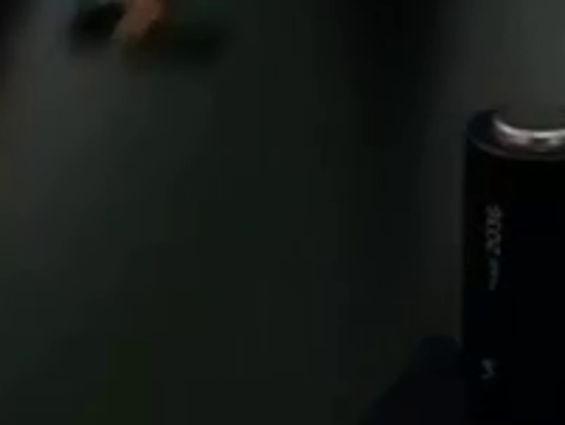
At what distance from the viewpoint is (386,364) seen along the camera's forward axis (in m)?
0.320

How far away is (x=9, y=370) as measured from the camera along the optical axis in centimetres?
33.6

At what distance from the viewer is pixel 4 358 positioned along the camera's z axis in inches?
13.40

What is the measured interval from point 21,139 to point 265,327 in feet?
0.530

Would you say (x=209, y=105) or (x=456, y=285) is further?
(x=209, y=105)

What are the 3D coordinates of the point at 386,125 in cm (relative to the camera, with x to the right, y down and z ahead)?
(4.9, -4.0, 41.7)

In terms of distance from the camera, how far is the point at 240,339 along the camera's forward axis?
33.6 cm

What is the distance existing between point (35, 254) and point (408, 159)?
158 mm

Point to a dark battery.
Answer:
[535,254]

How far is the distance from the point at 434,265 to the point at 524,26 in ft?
0.586

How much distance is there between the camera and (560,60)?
44.3 cm

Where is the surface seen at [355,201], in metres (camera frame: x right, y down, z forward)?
(0.032, -0.005, 0.382)

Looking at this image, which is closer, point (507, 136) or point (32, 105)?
point (507, 136)

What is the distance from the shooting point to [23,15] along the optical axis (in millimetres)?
506

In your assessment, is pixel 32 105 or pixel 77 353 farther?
pixel 32 105

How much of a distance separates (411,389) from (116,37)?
1.382 feet

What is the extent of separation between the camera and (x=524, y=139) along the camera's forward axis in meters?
0.082

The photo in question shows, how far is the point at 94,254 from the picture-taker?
0.374 metres
